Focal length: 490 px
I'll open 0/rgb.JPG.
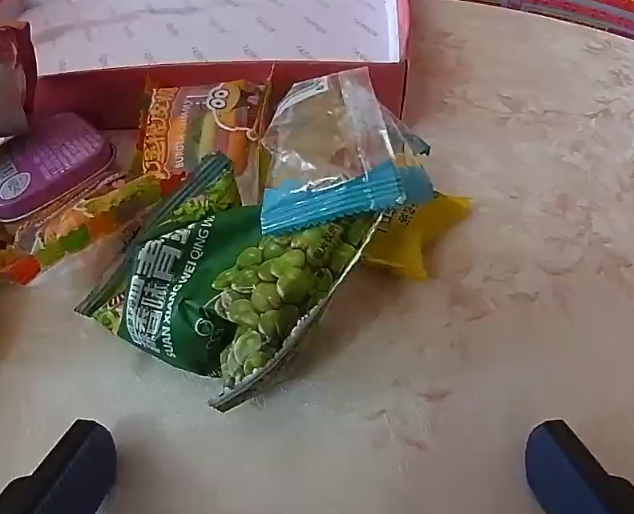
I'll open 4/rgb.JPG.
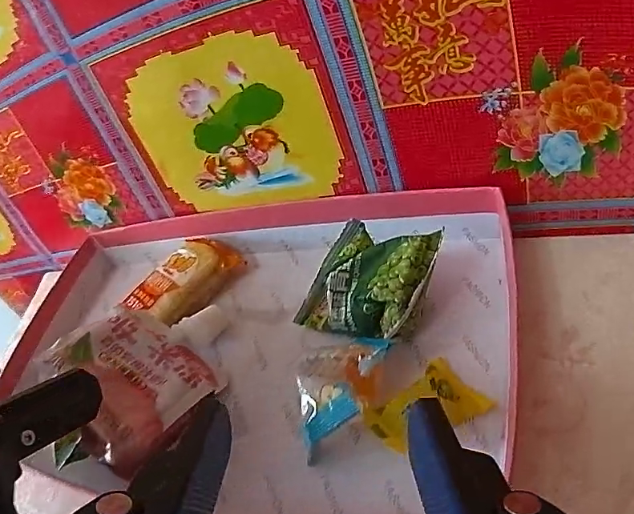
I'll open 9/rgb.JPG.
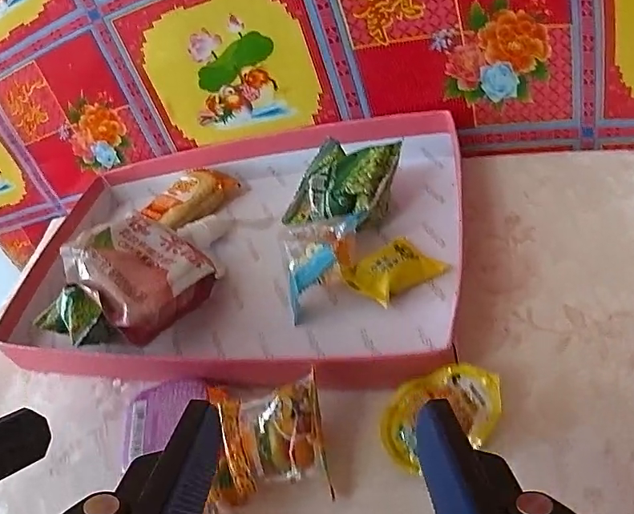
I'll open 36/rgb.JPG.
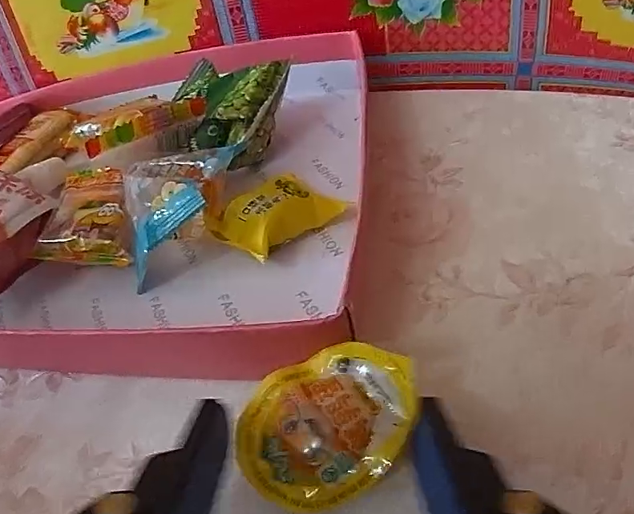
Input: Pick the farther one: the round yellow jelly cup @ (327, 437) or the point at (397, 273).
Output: The point at (397, 273) is the more distant one.
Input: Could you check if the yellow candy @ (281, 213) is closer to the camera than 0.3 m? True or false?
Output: True.
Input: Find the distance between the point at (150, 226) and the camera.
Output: I'd estimate 0.152 m.
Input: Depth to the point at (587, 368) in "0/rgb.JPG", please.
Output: I'd estimate 0.123 m.
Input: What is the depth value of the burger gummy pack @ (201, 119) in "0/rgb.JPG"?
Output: Its depth is about 0.151 m.
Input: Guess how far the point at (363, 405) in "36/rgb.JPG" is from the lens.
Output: 0.112 m or so.
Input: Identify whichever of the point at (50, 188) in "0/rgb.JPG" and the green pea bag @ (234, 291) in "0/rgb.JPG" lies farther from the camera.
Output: The point at (50, 188) in "0/rgb.JPG" is further.
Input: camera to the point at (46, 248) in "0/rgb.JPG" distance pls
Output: About 0.107 m.
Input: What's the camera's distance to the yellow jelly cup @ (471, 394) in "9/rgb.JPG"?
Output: About 0.171 m.
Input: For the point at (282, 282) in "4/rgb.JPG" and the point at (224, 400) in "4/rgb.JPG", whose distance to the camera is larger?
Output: I'd go with the point at (282, 282) in "4/rgb.JPG".
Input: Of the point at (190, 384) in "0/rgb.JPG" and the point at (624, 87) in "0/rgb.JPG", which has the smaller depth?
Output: The closer one is the point at (190, 384) in "0/rgb.JPG".
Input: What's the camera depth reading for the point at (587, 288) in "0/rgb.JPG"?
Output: The point at (587, 288) in "0/rgb.JPG" sits about 0.140 m away.
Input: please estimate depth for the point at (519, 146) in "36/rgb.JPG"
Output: 0.202 m.
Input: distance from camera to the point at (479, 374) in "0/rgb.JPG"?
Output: The depth is 0.122 m.
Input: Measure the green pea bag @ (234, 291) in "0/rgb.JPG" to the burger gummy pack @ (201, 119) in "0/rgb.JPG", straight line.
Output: Estimated: 0.071 m.
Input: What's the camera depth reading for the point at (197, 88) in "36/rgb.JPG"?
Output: Close to 0.212 m.
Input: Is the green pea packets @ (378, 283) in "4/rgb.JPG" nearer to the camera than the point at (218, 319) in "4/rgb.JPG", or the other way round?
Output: The green pea packets @ (378, 283) in "4/rgb.JPG".
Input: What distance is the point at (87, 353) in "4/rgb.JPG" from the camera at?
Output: Close to 0.204 m.
